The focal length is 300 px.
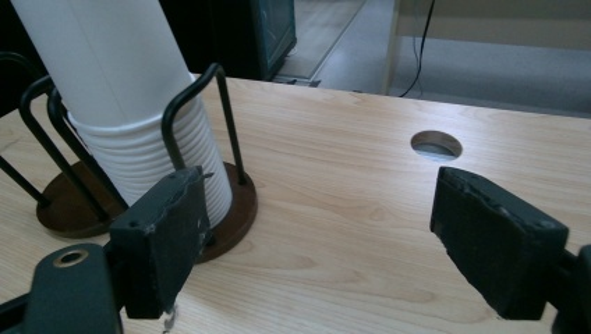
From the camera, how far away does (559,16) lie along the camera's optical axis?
110.4 centimetres

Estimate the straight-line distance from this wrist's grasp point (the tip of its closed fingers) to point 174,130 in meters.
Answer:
0.104

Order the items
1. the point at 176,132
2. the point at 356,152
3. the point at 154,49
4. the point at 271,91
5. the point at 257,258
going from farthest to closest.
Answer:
the point at 271,91
the point at 356,152
the point at 257,258
the point at 176,132
the point at 154,49

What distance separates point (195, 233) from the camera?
0.085 m

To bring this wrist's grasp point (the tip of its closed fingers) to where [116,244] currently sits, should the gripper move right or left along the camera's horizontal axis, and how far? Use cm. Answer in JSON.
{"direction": "left", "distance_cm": 4.6}

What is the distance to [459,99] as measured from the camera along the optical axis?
4.992 feet

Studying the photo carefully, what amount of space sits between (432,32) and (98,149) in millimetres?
1382

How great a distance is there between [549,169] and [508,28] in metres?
1.203

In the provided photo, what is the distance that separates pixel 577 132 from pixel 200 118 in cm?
37.0

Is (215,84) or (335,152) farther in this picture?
(215,84)

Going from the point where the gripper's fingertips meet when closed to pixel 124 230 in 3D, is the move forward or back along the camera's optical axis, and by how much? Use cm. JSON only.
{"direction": "back", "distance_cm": 5.1}

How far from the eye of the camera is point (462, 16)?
1.183 meters

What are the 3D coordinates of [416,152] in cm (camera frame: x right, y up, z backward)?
(12.2, 1.4, -30.5)

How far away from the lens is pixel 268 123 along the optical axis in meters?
0.357

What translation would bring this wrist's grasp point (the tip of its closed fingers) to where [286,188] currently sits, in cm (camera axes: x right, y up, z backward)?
(-1.7, -1.4, -16.8)

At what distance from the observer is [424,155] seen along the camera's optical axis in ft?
0.990

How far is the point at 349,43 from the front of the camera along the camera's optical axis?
83.15 inches

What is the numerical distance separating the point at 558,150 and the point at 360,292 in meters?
0.249

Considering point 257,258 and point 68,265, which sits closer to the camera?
point 68,265

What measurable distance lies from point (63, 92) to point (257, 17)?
4.450 ft

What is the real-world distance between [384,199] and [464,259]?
0.186 metres

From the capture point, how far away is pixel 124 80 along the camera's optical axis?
0.489ft

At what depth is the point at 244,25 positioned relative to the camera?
4.385 ft

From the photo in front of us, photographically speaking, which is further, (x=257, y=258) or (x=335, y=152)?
(x=335, y=152)

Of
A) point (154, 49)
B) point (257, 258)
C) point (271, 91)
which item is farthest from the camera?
point (271, 91)

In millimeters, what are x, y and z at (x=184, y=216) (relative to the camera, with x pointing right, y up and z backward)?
(-28, -13, -78)

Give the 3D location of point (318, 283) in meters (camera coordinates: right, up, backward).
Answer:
(0.017, -0.082, -0.213)
